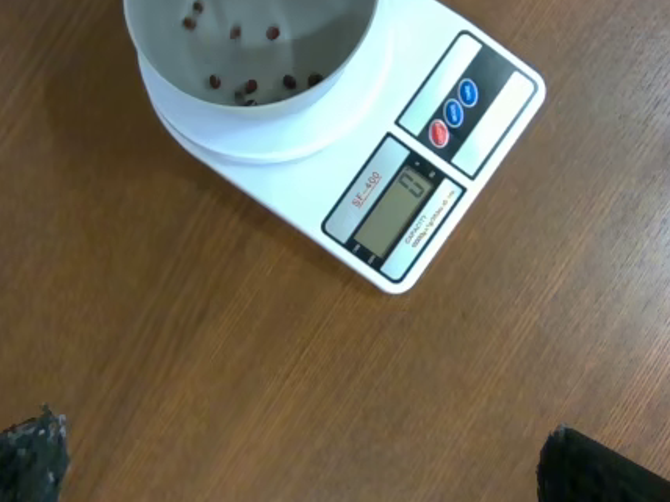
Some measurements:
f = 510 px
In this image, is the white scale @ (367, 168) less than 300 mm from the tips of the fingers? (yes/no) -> Yes.
